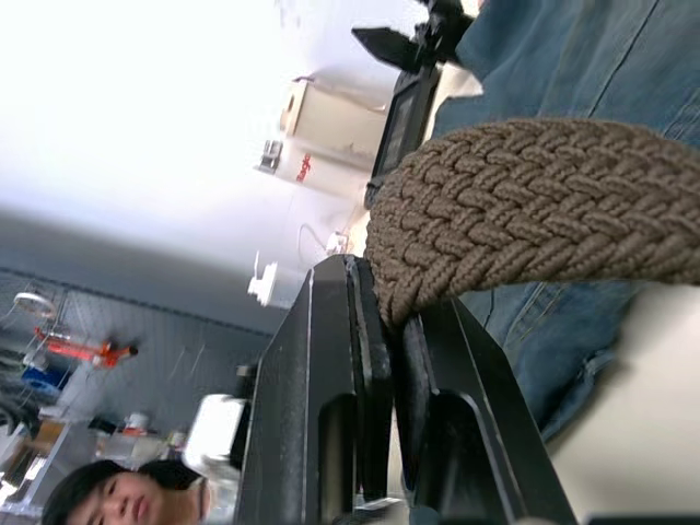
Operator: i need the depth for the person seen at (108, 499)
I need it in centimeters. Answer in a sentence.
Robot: Measured from the camera, the person seen at (108, 499) is 85.6 cm away.
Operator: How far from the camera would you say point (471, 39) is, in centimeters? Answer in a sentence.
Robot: Looking through the camera, point (471, 39) is about 39.6 cm away.
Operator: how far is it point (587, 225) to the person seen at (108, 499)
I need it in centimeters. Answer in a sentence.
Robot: distance from point (587, 225) to the person seen at (108, 499) is roughly 107.1 cm
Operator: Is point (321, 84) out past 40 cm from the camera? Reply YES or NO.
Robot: YES
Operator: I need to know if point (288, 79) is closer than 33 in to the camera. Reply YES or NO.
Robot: YES
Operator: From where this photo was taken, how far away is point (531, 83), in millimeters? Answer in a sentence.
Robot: The distance between the lens and point (531, 83) is 315 mm.
